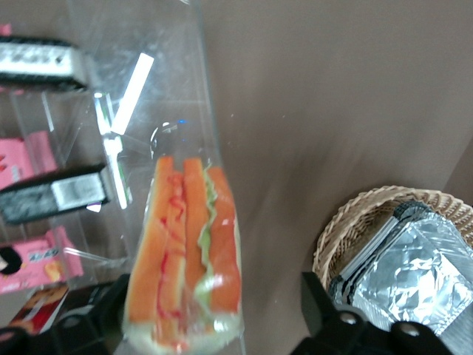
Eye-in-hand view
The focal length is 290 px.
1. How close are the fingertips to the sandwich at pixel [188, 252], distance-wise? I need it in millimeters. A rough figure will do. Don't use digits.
thirty-one millimetres
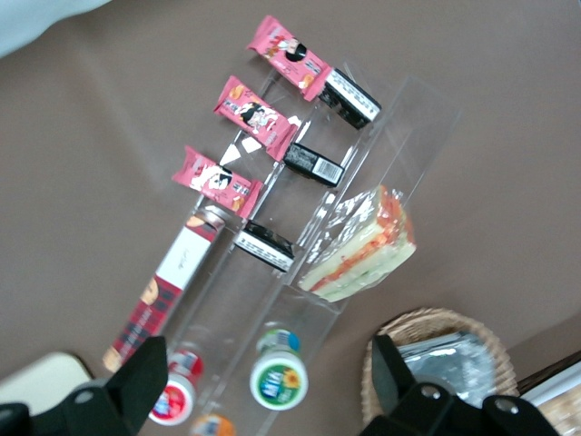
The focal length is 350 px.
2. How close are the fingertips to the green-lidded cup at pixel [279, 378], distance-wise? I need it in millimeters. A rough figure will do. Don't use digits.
two hundred seventeen millimetres
